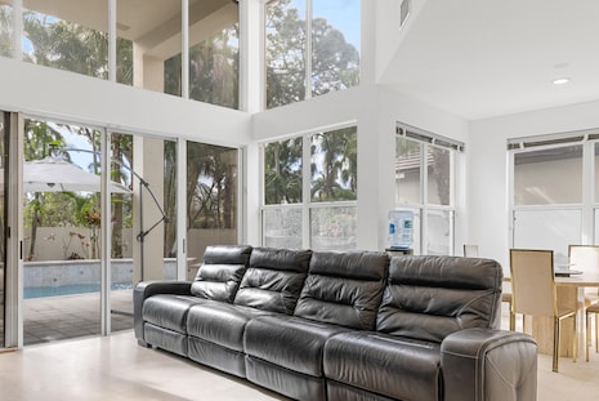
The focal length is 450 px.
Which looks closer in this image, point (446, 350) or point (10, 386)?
point (446, 350)

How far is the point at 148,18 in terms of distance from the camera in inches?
226

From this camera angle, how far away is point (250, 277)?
4191 mm

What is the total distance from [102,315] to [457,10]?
15.2 feet

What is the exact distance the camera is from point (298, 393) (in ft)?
9.58

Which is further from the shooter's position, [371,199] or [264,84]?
[264,84]

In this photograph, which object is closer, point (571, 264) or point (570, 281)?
point (570, 281)

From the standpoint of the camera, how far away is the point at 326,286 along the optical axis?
140 inches

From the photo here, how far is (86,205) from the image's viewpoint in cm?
494

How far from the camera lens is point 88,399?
9.94ft

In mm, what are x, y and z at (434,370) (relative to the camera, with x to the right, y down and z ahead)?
(693, 874, 2277)

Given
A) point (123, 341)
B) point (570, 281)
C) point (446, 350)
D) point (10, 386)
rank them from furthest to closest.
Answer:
point (123, 341) → point (570, 281) → point (10, 386) → point (446, 350)

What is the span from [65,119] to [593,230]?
640 cm

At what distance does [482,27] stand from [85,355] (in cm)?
450

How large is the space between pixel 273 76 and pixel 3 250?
4.12 meters

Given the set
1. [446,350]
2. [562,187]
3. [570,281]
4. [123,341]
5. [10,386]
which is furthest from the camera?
[562,187]

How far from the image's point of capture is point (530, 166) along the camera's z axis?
6.33 m

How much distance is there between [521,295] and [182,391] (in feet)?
9.92

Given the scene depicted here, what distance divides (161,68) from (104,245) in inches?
93.0

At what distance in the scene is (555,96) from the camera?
554 cm

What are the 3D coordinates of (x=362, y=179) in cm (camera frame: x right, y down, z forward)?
(73, -23, 521)

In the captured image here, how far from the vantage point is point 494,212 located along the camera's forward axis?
6514mm

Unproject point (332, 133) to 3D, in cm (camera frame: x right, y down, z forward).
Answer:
(42, -84, 573)
